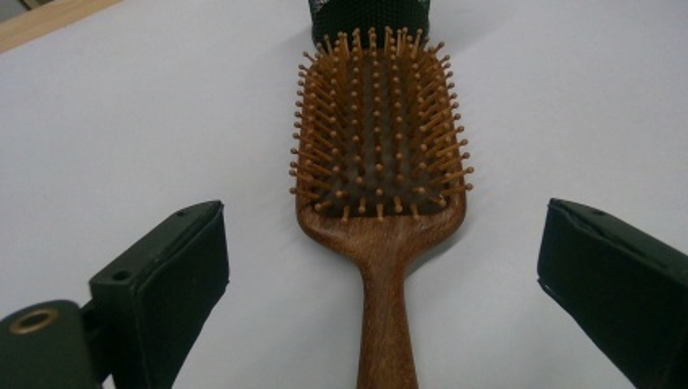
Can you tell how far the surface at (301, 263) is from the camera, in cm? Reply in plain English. I'd estimate 17.1 centimetres.
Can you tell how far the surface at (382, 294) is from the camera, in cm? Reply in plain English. I'd estimate 14.6 centimetres.
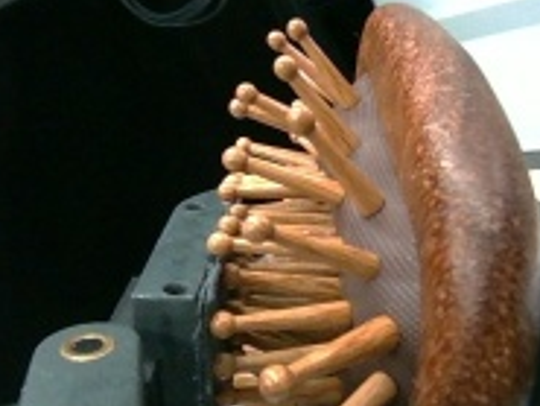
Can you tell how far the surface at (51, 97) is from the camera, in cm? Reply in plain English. I'd estimate 131.8 centimetres.
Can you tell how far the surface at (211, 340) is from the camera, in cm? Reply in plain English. I'd estimate 8.5 centimetres.
